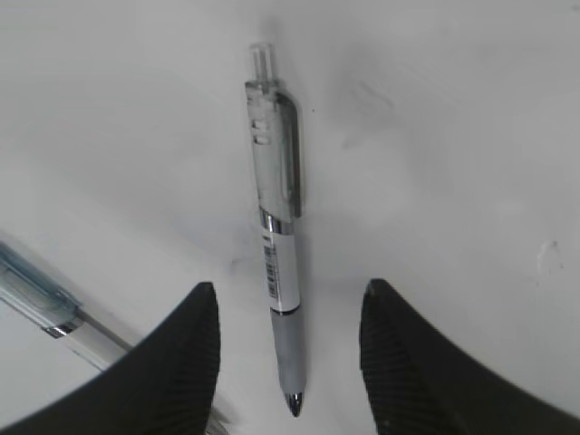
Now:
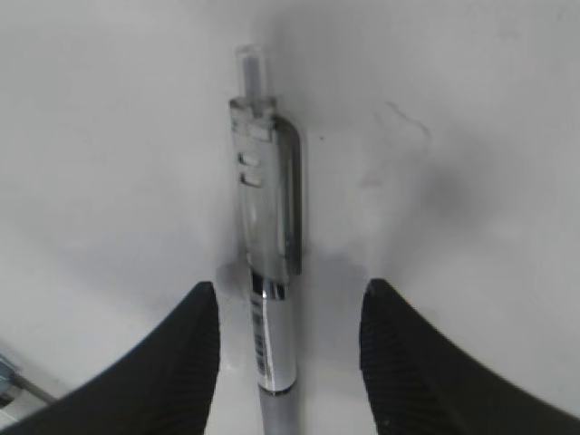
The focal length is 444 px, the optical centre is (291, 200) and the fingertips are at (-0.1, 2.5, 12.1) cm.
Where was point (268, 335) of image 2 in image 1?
[277, 264]
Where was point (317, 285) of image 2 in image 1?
[314, 227]
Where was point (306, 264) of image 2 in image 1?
[306, 208]
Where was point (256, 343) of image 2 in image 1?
[267, 270]
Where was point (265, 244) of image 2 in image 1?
[272, 191]
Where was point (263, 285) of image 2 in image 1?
[271, 223]
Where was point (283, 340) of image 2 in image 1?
[289, 268]
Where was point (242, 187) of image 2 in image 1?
[255, 145]
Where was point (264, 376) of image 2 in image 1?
[273, 298]
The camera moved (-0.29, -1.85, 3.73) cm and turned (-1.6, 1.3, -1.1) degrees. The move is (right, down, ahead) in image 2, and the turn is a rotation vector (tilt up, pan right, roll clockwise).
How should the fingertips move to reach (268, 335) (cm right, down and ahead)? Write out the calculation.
Same point in image 1: (277, 264)
Lens distortion: small
Without the rotation = (277, 264) rotated by (1.6, -1.3, 1.1) degrees = (266, 251)
Parallax in y = 251 - 335 = -84 px
Pixels from centre = 251 - 200 = 51 px
Depth = (focal length * move down - pixels from centre * move ahead) / parallax = (444 * (-1.85) - 51 * 3.73) / (-84) = (-821.4 - 190.23) / (-84) = -1011.63 / (-84) = 12.0 cm
Right of the camera = (x - centre x) * depth / focal length = (268 - 291) * 12.0 / 444 = -0.6 cm
Down from the camera = (y - centre y) * depth / focal length = (335 - 200) * 12.0 / 444 = 3.6 cm
From the fingertips = (right, down, depth) - fingertips = (-0.6, 3.6, 12.0) - (-0.1, 2.5, 12.1) = (-0.5, 1.1, -0.1) cm
Would closing now pinch that exact spot? yes
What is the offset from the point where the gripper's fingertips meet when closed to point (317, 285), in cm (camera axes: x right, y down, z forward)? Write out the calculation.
Same point in image 1: (314, 227)
Lens distortion: small
Without the rotation = (314, 227) rotated by (1.6, -1.3, 1.1) degrees = (303, 215)
Parallax in y = 215 - 285 = -70 px
Pixels from centre = 215 - 200 = 15 px
Depth = (focal length * move down - pixels from centre * move ahead) / parallax = (444 * (-1.85) - 15 * 3.73) / (-70) = (-821.4 - 55.95) / (-70) = -877.35 / (-70) = 12.5 cm
Right of the camera = (x - centre x) * depth / focal length = (317 - 291) * 12.5 / 444 = 0.7 cm
Down from the camera = (y - centre y) * depth / focal length = (285 - 200) * 12.5 / 444 = 2.4 cm
From the fingertips = (right, down, depth) - fingertips = (0.7, 2.4, 12.5) - (-0.1, 2.5, 12.1) = (0.8, -0.1, 0.4) cm
Would closing now pinch that exact spot? yes
